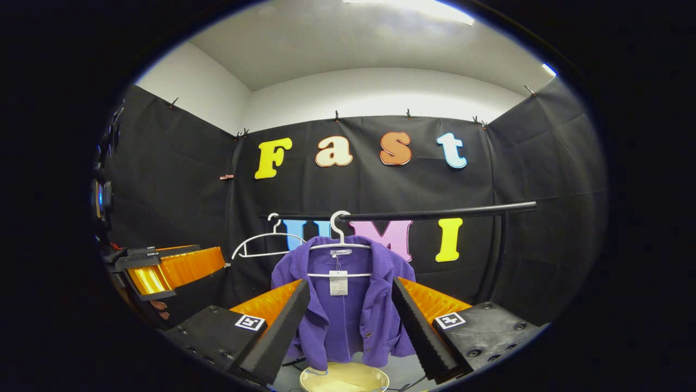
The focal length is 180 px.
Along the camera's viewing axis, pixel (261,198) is 1019 mm out.
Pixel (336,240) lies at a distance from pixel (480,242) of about 952 mm.
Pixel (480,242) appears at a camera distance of 817 mm.
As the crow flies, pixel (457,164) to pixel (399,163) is 389 mm.
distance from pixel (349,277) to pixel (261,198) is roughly 858 mm
